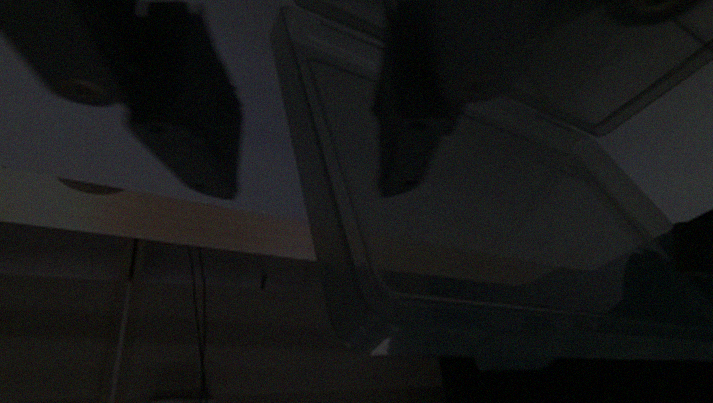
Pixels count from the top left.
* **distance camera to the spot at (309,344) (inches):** 58.6
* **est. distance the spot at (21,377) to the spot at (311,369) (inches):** 31.0
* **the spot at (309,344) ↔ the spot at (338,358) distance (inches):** 4.3
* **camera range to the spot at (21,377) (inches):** 45.0
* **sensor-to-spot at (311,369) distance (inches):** 57.0
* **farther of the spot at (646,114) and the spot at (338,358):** spot at (338,358)
